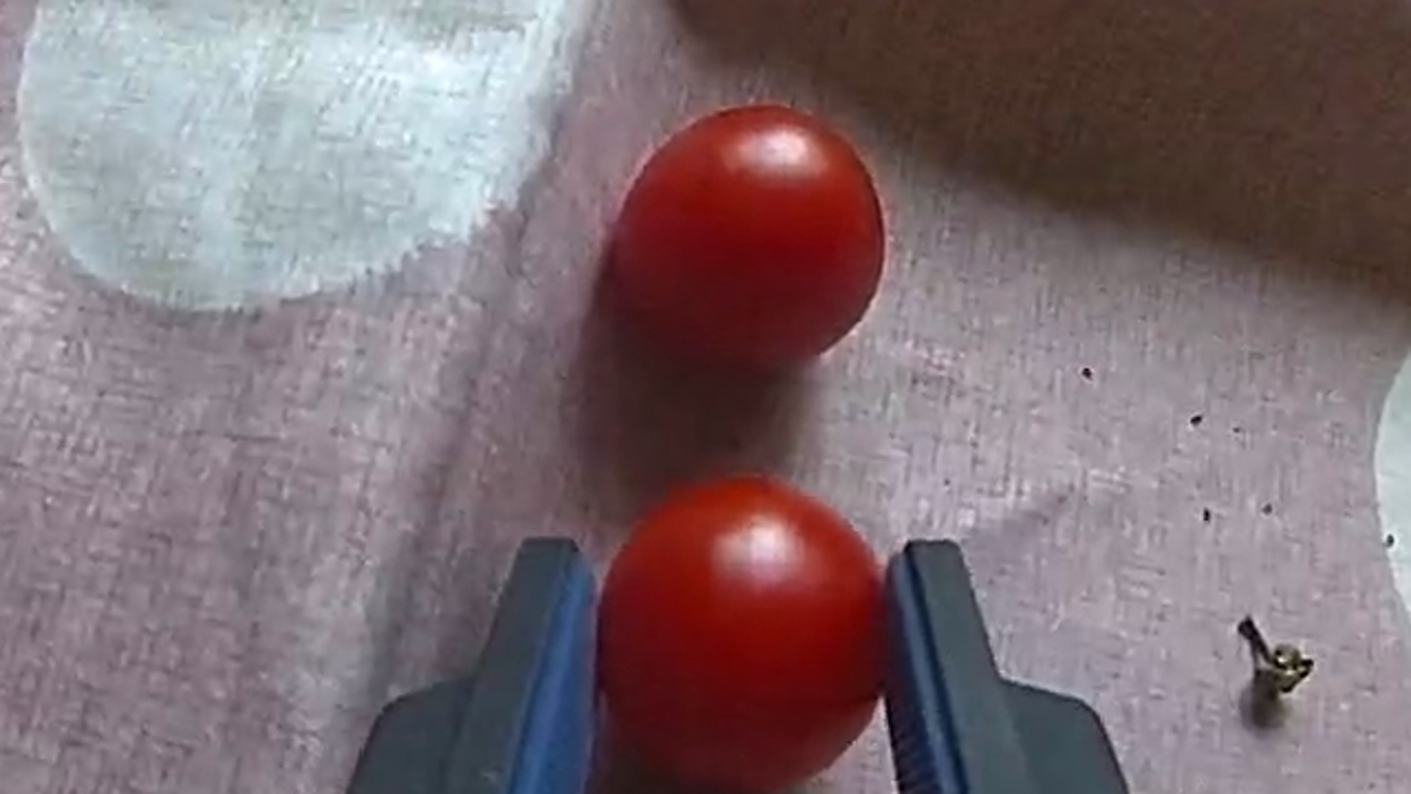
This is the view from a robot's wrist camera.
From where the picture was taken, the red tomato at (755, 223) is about 14 cm away.
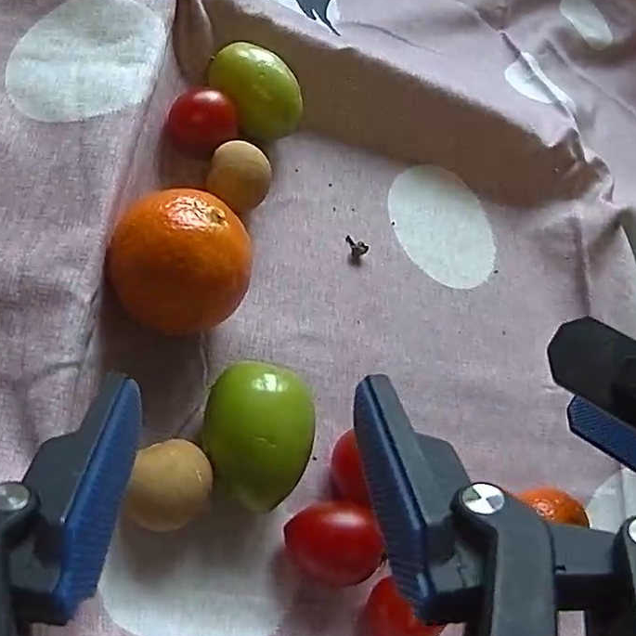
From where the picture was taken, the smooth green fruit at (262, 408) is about 15 cm away.
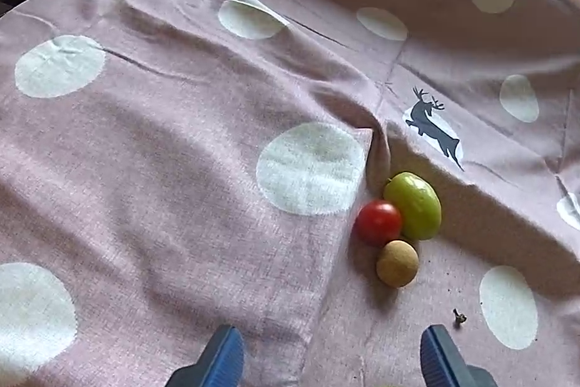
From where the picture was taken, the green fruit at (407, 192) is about 24 cm away.
